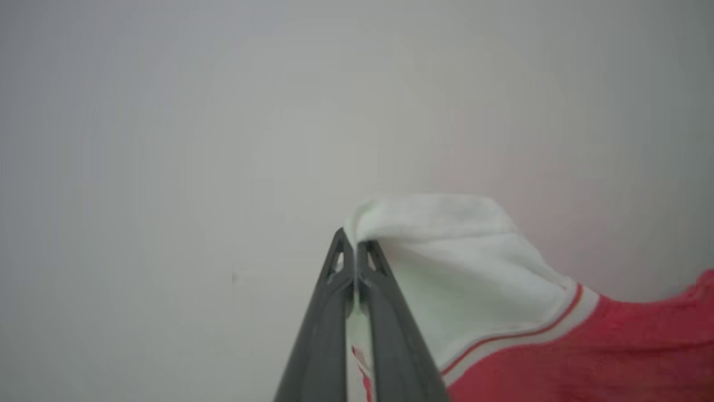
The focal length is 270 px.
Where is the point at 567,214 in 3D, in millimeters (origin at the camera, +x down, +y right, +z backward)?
(20, 203, -258)

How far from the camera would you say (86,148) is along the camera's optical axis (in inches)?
10.47

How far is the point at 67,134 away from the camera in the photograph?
26.5 centimetres

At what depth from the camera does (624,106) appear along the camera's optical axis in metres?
0.228

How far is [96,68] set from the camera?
261 mm

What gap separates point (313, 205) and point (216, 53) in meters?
0.182

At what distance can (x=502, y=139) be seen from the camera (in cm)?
22.8

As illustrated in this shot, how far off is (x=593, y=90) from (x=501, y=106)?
3.26 inches

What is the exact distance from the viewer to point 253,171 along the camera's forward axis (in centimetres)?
22.8

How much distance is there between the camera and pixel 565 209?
0.255 m

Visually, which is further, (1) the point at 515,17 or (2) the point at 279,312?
(2) the point at 279,312

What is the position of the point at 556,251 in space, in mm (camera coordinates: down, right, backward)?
(56, 198, -265)

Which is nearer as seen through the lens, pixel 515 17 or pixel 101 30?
pixel 515 17

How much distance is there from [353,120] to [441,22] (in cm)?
10.5

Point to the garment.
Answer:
[479,268]

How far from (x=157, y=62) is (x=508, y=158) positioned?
1.123ft

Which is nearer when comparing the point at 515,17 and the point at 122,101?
the point at 515,17

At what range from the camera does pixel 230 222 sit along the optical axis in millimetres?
232
